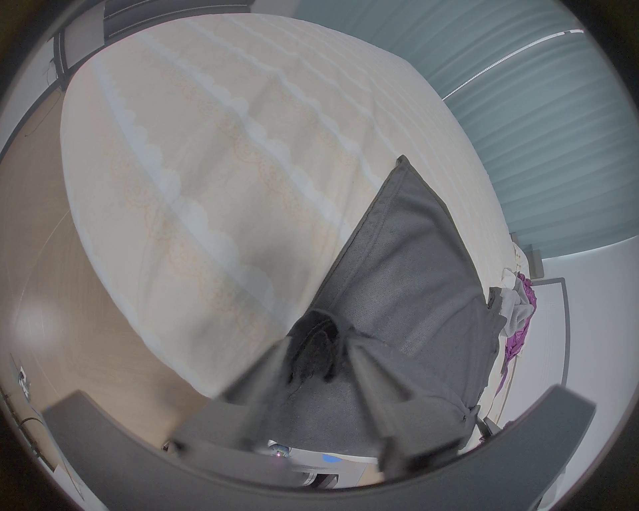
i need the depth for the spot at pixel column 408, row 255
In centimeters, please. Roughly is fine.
Close to 16 centimeters.

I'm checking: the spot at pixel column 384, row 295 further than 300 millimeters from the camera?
No

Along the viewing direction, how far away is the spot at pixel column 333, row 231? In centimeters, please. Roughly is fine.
The camera is 13 centimeters from the spot at pixel column 333, row 231.

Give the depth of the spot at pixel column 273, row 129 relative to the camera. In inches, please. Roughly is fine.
It's about 5 inches away.

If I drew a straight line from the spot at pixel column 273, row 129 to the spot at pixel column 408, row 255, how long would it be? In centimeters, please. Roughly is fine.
Straight line: 17 centimeters.

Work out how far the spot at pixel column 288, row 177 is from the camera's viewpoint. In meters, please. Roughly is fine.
Maybe 0.12 meters.

